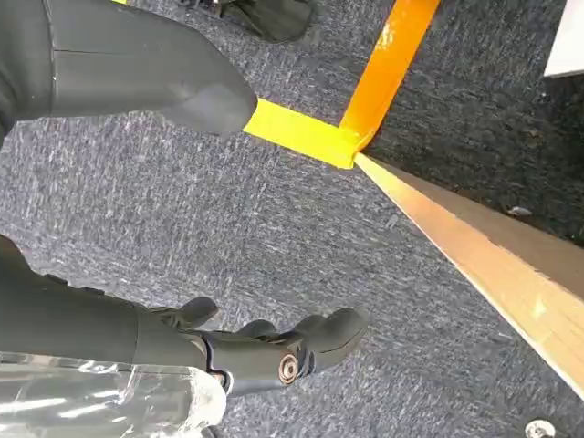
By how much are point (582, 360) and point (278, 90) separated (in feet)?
1.90

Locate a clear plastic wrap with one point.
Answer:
[46, 397]

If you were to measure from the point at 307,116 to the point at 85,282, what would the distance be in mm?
508

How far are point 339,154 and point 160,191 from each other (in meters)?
0.31

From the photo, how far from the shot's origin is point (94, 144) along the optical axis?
2.128 feet

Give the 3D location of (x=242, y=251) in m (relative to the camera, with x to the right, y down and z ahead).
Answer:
(-0.087, 0.056, 0.675)

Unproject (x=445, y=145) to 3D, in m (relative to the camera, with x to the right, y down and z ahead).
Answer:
(0.226, -0.109, 0.604)

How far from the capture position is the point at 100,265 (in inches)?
27.69

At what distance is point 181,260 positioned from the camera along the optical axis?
688 mm

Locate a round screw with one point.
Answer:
(286, 368)

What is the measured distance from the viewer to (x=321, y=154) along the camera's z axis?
624 mm

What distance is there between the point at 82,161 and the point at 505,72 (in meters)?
0.67

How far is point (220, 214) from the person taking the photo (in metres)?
0.66

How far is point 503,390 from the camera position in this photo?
0.70 m

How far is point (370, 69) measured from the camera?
0.59m

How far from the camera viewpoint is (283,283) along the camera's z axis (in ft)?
2.24
